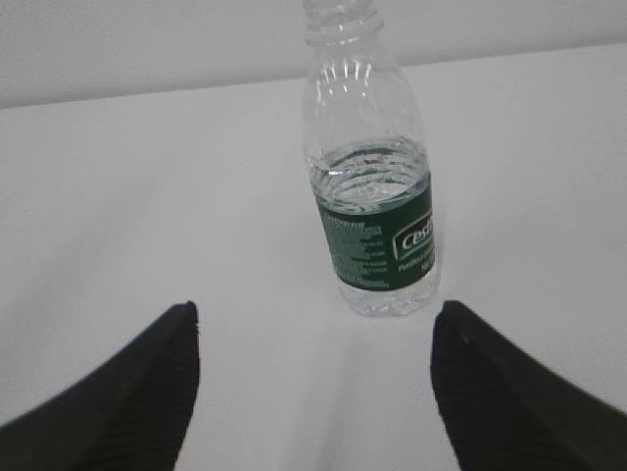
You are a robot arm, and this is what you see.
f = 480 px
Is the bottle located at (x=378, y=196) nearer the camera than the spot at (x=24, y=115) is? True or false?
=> True.
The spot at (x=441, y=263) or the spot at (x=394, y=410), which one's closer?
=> The spot at (x=394, y=410).
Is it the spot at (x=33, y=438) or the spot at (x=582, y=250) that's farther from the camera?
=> The spot at (x=582, y=250).
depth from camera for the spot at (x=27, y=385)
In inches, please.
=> About 11.5 inches.
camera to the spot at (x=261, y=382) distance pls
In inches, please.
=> About 10.2 inches.
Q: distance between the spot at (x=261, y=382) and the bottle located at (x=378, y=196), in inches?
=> About 4.7 inches.
